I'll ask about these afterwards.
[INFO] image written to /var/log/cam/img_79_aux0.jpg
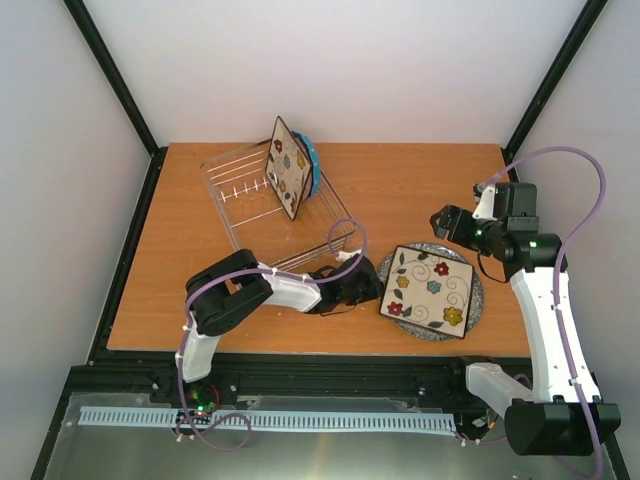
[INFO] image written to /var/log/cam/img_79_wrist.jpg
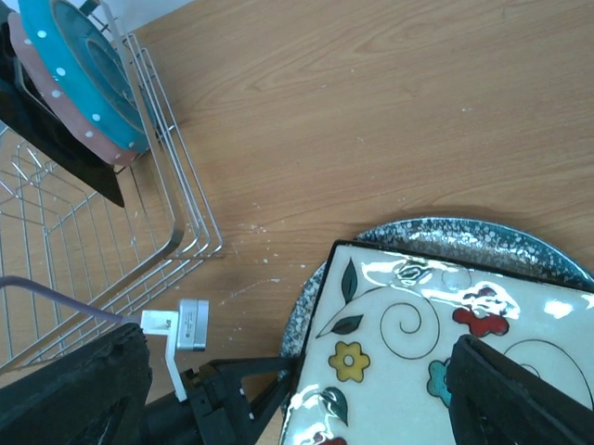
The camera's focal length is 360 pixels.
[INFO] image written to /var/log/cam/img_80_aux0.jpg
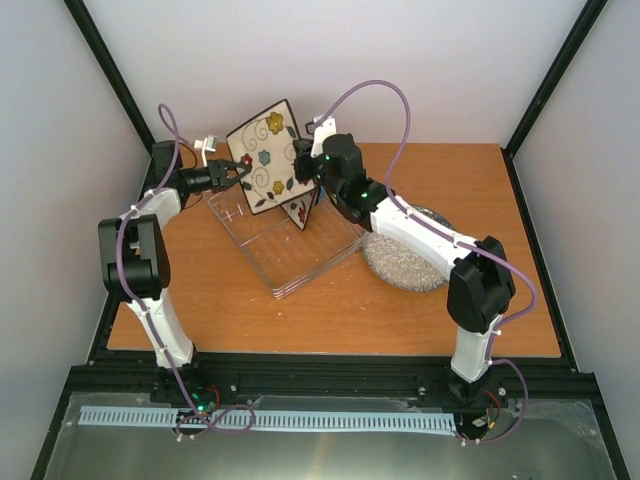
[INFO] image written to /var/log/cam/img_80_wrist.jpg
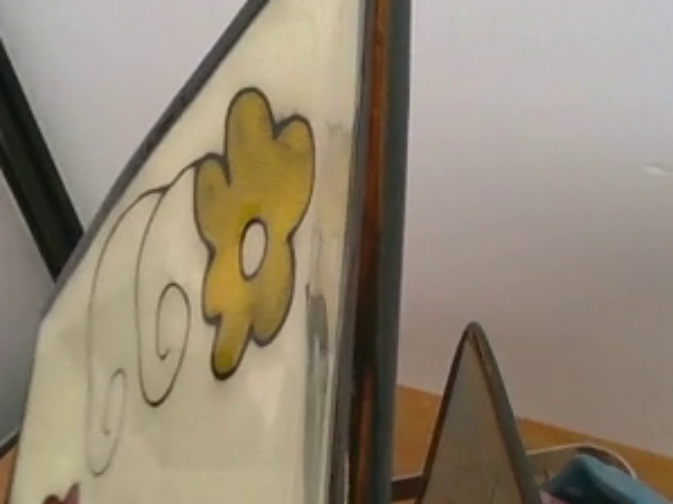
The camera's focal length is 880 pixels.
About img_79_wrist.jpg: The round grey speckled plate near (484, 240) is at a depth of 29.2 cm.
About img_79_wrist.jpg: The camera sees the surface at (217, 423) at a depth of 26.8 cm.
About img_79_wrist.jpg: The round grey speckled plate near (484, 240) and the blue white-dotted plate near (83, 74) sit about 40.5 cm from each other.
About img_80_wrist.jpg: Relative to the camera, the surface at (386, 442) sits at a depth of 8.8 cm.
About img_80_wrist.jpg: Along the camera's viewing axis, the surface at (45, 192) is 68.5 cm out.
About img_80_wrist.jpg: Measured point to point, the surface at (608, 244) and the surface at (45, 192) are 43.9 cm apart.
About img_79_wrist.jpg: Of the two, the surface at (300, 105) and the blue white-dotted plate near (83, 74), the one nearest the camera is the blue white-dotted plate near (83, 74).
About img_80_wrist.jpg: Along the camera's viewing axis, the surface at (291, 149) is 13.6 cm out.
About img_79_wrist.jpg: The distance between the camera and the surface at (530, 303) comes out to 26.0 cm.
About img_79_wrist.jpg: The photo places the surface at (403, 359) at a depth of 29.2 cm.
